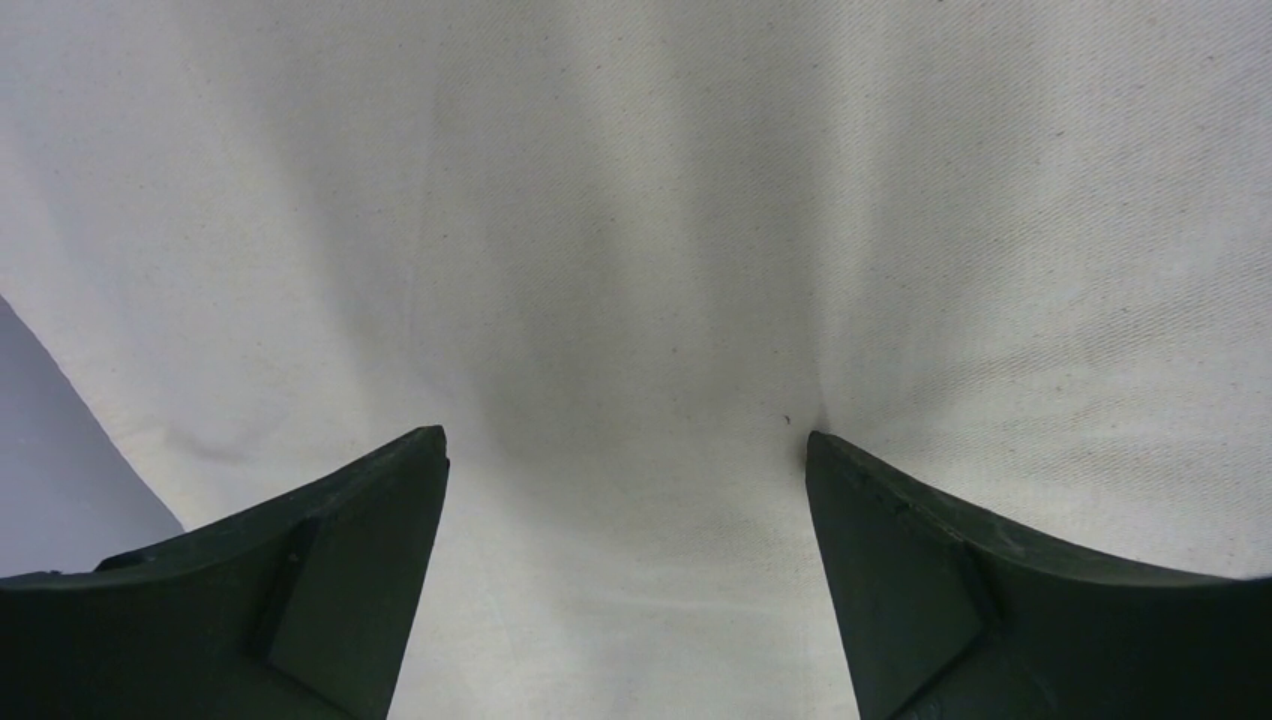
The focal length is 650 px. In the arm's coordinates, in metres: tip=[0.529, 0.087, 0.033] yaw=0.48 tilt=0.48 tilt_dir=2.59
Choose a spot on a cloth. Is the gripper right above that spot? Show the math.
Cloth: at (633, 236)
Spot straight below the gripper: (634, 421)
Error right in the image ≈ 0.000 m
Error up in the image ≈ 0.046 m
Image right, in the arm's axes = (cos(yaw), sin(yaw)) = (cos(0.48), sin(0.48)) = (0.887, 0.462)
Image up, in the arm's axes = (-sin(yaw), cos(yaw)) = (-0.462, 0.887)
Move = error right * image right + error up * image up = 0.000 * (0.887, 0.462) + 0.046 * (-0.462, 0.887) = (-0.021, 0.041) m
Goal = tip + move = (0.529, 0.087) + (-0.021, 0.041) = (0.508, 0.128) m
Length of the move = sqrt((-0.021)^2 + 0.041^2) = 0.046 m
Lined up (within 0.02 m)? 0.046 >= 0.02, so no
